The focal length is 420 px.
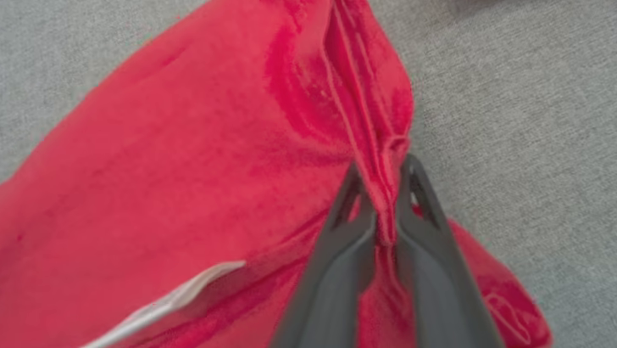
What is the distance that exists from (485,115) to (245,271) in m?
0.108

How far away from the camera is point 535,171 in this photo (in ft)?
0.496

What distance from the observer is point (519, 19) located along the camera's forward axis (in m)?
0.161

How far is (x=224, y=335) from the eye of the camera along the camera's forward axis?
15.7 centimetres

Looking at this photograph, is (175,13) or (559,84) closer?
(559,84)

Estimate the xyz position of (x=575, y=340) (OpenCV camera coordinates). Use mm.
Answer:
(96, 61, 144)

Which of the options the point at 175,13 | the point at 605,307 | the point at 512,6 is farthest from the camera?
the point at 175,13

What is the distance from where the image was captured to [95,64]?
0.713ft

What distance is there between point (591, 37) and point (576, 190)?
0.208ft

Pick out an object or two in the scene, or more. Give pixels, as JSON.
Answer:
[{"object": "garment", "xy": [183, 151]}]

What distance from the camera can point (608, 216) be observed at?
14.2cm

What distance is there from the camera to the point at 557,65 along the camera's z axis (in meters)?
0.154

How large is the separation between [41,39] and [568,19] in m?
0.259

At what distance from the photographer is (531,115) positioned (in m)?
0.154

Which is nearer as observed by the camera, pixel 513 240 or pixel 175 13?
pixel 513 240

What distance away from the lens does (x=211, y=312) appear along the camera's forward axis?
0.160 meters

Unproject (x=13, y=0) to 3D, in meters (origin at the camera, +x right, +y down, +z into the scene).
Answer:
(-0.167, -0.099, 0.248)
